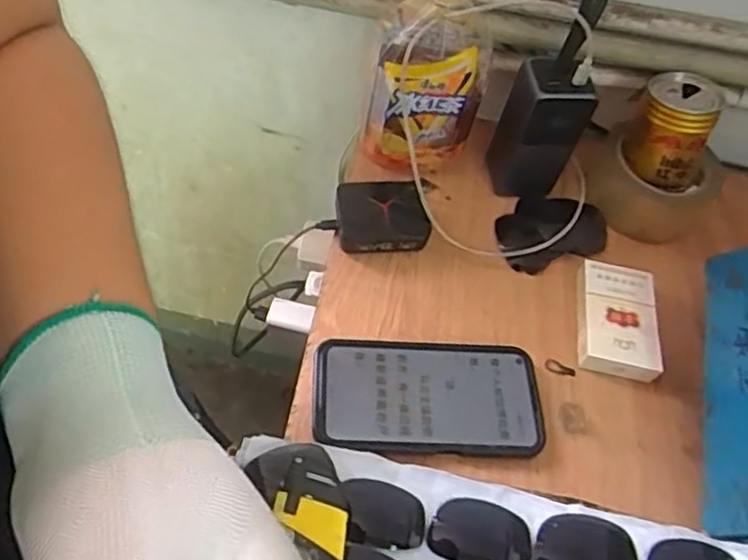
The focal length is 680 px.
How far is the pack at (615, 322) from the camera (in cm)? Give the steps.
Edges: (620, 266), (620, 378)
Real size ~ 9.0 cm
Size in pixels = 378 - 266 = 112 px
Distance = focal length * real size / size in pixels = 680 * 9.0 / 112 = 54.6 cm
